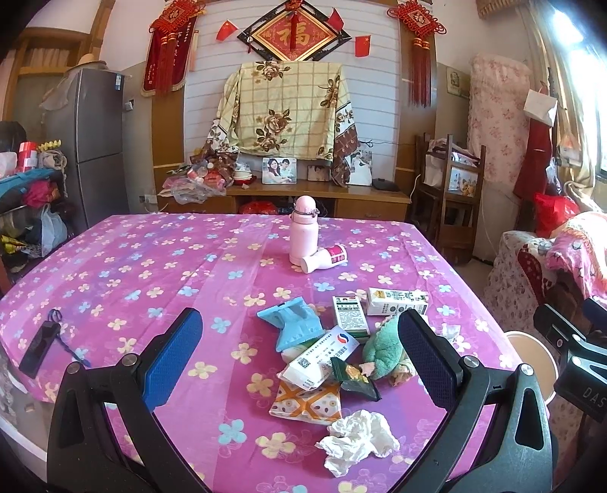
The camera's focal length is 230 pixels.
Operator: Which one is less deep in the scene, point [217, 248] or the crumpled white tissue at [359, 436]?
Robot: The crumpled white tissue at [359, 436].
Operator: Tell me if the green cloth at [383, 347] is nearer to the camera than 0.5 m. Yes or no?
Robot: Yes.
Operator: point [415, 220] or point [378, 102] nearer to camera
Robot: Point [378, 102].
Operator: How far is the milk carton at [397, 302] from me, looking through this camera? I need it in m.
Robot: 0.395 m.
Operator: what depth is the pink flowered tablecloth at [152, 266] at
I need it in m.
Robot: 0.533 m.
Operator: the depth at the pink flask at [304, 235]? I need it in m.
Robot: 0.536 m.
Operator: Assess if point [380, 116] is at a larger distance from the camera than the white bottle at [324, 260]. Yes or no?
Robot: Yes.
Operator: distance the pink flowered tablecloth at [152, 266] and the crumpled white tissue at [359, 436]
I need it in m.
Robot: 0.596 m.
